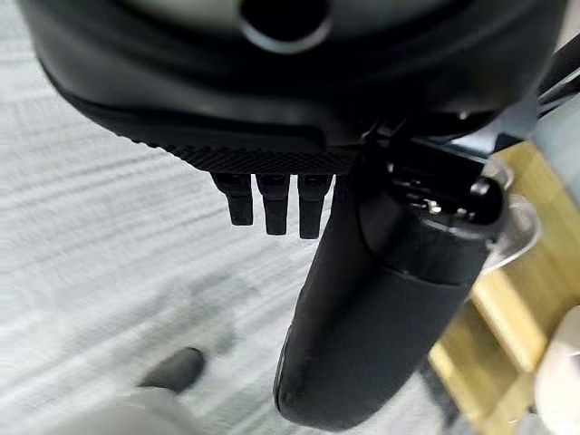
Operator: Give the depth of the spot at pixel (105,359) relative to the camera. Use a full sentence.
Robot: From where the picture was taken, the spot at pixel (105,359) is about 47.4 centimeters away.
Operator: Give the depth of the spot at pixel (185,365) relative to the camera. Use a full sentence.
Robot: From where the picture was taken, the spot at pixel (185,365) is about 50.1 centimeters away.
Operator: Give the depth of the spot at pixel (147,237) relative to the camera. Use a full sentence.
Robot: From where the picture was taken, the spot at pixel (147,237) is about 54.0 centimeters away.
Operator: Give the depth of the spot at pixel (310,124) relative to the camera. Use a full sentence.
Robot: From where the picture was taken, the spot at pixel (310,124) is about 5.4 centimeters away.
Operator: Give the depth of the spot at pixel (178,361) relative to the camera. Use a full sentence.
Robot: From where the picture was taken, the spot at pixel (178,361) is about 50.2 centimeters away.
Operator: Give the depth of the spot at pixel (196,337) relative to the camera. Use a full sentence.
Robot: From where the picture was taken, the spot at pixel (196,337) is about 52.3 centimeters away.
